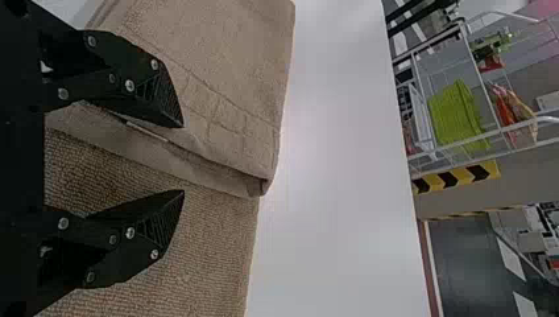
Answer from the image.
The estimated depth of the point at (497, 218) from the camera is 565 cm.
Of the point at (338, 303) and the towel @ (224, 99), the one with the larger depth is the point at (338, 303).
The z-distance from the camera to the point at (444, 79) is 184 cm.
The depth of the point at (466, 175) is 196 cm.
